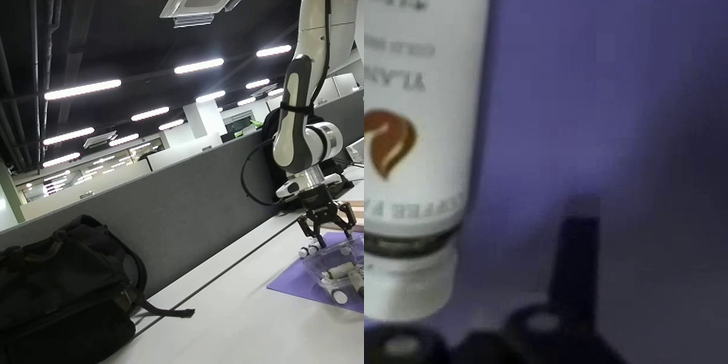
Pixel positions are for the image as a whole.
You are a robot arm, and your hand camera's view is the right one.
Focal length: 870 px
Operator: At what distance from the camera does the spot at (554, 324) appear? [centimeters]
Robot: 12.2 centimeters or so.
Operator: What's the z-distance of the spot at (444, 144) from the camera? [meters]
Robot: Estimated at 0.153 meters.
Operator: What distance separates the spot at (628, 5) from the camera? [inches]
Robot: 6.5 inches, roughly.
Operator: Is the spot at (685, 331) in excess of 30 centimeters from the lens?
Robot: no
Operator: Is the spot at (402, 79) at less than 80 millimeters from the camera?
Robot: no
